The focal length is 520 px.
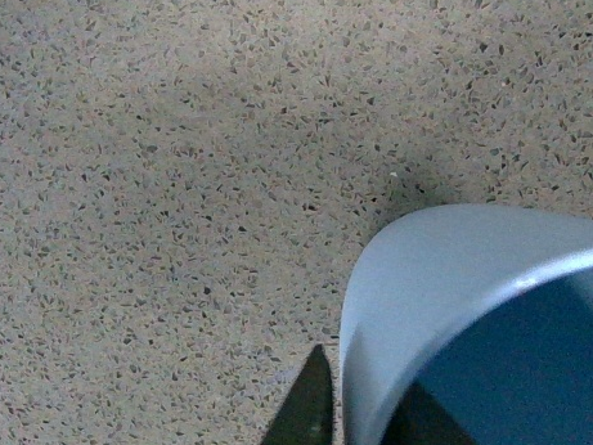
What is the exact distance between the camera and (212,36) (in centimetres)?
18.7

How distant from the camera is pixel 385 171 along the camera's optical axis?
0.18 metres

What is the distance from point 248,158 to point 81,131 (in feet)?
0.21

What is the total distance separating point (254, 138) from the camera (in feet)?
0.61

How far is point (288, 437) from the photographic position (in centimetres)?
7.1

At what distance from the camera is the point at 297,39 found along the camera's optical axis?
0.18 m

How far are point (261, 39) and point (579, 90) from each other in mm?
111

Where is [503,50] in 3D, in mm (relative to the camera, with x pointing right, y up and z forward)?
(71, 59, 179)

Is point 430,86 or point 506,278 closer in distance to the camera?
point 506,278

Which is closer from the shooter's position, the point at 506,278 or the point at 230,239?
the point at 506,278

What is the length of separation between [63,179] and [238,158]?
0.216 feet

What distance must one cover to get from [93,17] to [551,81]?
16.4 centimetres

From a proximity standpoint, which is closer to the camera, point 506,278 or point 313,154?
point 506,278

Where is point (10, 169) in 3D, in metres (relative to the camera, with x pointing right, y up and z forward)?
(-0.106, 0.020, 0.191)

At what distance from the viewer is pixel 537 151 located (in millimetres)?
179

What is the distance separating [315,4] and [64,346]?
0.16 m

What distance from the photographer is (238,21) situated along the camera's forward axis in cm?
18.6

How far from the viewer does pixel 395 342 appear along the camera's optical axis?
82 millimetres

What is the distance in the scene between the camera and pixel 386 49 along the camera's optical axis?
0.601ft

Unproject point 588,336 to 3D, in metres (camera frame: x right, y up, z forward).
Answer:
(0.079, -0.031, 0.136)

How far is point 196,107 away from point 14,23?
7.5cm
